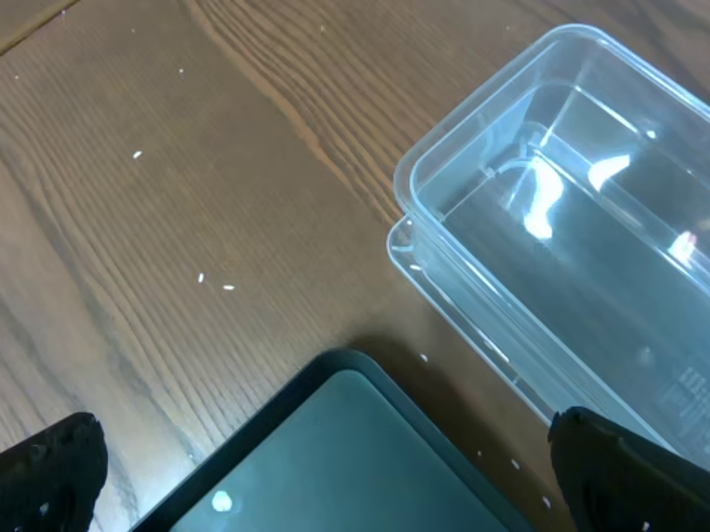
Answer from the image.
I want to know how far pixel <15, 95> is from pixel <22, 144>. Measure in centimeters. 5.0
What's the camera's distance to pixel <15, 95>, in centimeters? 38.0
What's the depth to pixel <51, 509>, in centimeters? 8.0
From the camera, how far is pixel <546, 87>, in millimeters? 275
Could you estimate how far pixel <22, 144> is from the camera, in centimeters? 36.7
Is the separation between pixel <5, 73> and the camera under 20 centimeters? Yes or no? No
